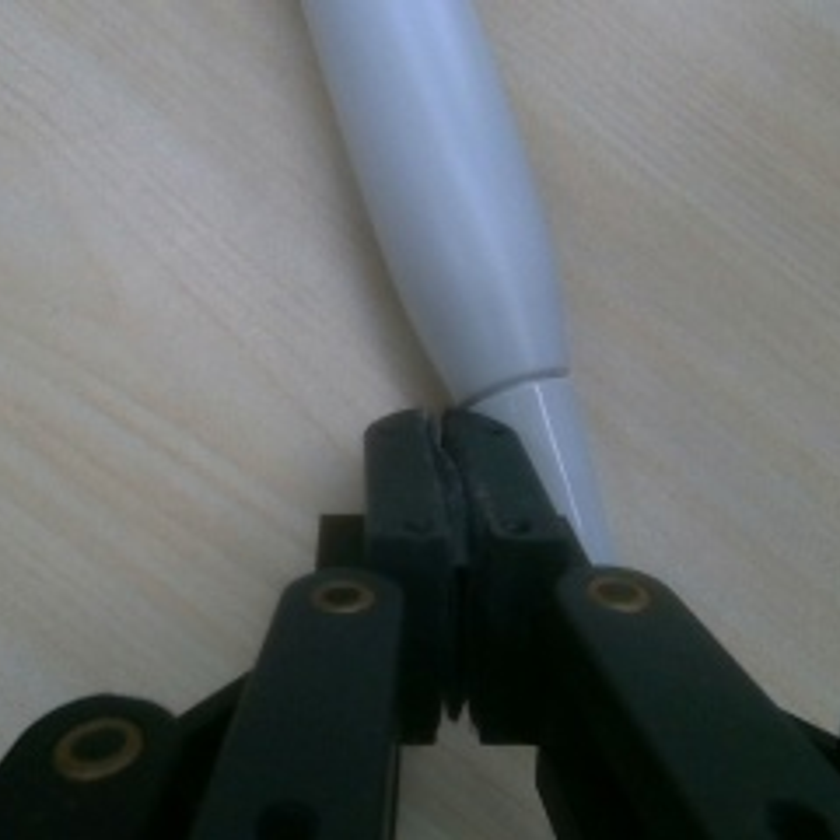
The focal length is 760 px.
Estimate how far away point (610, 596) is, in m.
0.071
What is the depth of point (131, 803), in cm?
5.1
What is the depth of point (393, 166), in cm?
12.5
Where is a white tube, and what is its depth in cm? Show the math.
Pixel: (446, 194)
Opposite edges: (401, 297), (551, 247)
Apparent size = √((551 − 401)² + (297 − 247)²) = 158 px
True size ≈ 2.6 cm
Distance from the camera = focal length × true size ÷ apparent size = 760 × 2.6 ÷ 158 = 12.5 cm
